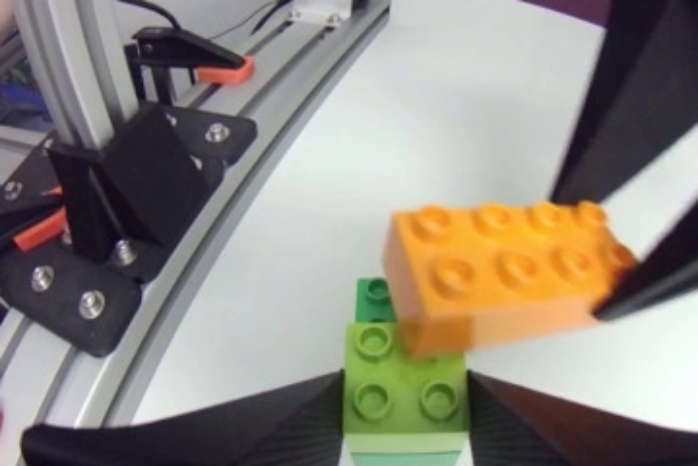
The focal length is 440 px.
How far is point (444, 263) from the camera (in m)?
0.098
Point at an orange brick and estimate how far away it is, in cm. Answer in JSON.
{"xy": [501, 272], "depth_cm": 10.1}
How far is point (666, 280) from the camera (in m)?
0.088
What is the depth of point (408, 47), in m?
0.405
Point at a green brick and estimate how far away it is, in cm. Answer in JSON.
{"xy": [406, 397], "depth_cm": 11.1}
